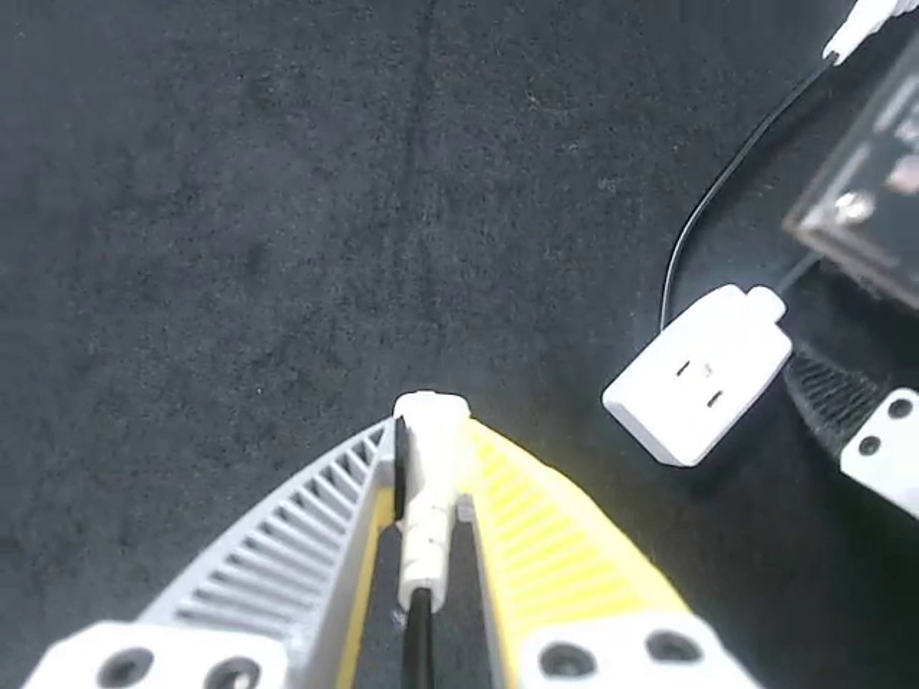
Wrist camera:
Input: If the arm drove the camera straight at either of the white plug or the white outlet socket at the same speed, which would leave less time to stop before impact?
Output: the white plug
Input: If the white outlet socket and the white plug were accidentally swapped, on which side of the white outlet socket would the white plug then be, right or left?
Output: right
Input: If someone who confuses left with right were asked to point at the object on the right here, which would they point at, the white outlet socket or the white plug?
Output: the white plug
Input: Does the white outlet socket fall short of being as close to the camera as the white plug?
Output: yes
